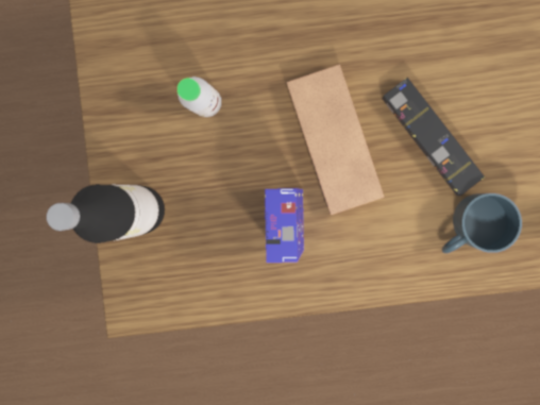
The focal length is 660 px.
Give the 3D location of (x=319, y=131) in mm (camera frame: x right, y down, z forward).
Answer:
(74, -106, 982)

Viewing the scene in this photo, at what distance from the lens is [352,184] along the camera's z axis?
0.978 meters

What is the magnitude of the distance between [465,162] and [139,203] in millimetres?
473

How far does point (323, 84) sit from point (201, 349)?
1115 millimetres

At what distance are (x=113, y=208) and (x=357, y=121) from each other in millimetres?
375

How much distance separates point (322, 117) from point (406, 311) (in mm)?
998

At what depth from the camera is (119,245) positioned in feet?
3.460

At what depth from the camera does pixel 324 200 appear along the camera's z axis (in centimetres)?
102.1

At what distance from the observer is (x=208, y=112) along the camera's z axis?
39.35 inches

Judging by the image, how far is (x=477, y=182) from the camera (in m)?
0.961

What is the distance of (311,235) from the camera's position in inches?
40.31

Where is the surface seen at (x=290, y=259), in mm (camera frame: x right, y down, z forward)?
(27, 73, 849)

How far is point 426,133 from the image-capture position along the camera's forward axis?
968mm

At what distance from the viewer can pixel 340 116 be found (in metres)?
0.978

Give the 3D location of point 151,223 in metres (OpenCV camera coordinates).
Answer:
(-0.174, 0.031, 0.990)

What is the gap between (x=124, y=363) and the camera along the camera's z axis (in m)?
1.910

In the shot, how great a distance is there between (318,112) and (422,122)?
0.156 m
